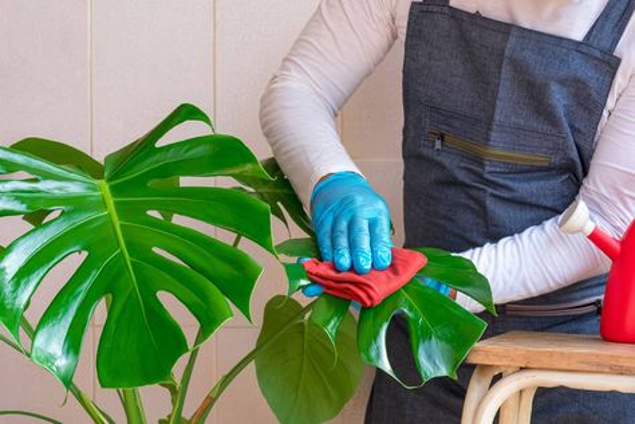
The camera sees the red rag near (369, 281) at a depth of 255 centimetres.
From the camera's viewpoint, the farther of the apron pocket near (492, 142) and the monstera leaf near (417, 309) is the apron pocket.
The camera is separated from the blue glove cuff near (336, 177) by 282 centimetres.
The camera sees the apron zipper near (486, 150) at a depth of 294 centimetres.
